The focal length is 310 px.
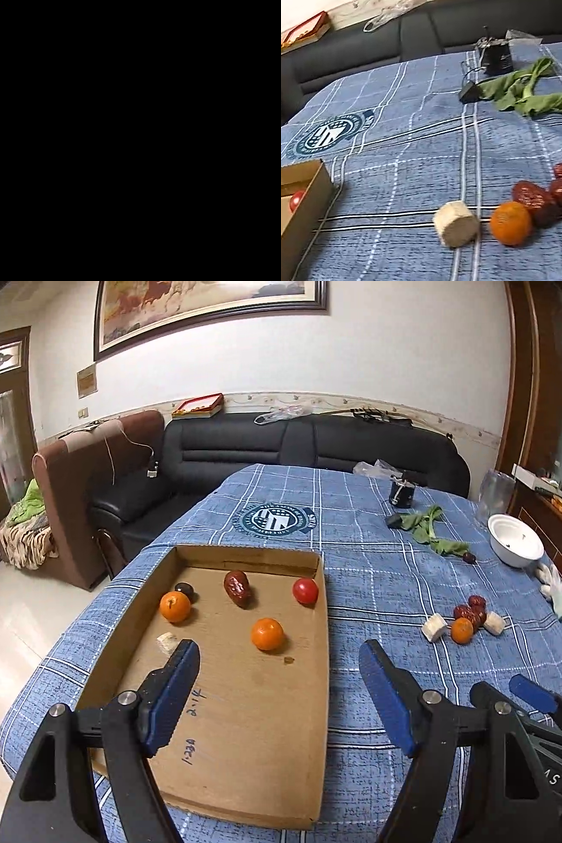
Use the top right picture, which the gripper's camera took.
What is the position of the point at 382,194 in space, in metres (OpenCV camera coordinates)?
(-0.039, 0.054, 0.308)

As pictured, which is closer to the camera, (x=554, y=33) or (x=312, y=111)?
(x=312, y=111)

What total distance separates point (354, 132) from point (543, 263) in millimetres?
349

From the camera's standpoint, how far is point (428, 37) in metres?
1.346

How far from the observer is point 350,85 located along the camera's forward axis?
69.9 cm

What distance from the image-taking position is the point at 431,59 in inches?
28.07

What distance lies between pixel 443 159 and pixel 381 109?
232 mm

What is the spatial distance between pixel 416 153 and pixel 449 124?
0.234 feet

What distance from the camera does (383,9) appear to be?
158.6 cm

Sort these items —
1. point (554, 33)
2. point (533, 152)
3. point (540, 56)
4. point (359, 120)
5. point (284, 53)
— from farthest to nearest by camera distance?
point (284, 53) → point (554, 33) → point (540, 56) → point (359, 120) → point (533, 152)

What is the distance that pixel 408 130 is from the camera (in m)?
0.406

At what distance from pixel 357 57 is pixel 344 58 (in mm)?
73

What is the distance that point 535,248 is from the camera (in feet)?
0.661

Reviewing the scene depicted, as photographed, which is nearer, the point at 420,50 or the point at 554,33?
the point at 554,33

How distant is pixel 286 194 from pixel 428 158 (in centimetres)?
18.1

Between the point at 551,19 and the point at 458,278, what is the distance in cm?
127.1

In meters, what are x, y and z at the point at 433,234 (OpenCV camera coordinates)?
(0.010, 0.075, 0.241)

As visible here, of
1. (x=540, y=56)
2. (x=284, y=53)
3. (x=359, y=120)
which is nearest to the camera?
(x=359, y=120)

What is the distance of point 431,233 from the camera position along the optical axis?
243mm

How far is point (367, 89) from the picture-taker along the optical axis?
649mm

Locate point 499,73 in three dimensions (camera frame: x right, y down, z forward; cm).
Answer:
(13.3, -12.0, 52.6)

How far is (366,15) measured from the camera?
5.349 feet

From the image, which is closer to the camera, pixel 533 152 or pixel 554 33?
pixel 533 152
